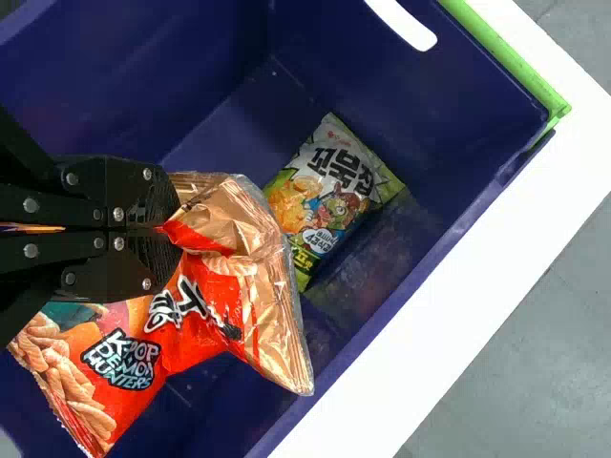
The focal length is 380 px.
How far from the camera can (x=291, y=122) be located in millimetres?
385

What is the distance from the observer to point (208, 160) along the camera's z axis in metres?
0.373

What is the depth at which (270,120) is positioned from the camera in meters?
0.384

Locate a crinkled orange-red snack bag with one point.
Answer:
(204,334)

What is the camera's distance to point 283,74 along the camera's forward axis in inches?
15.35

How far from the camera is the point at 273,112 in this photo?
0.385 meters

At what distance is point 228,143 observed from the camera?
0.378 meters

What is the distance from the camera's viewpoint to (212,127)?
37.9 cm

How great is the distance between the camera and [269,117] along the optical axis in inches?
15.12
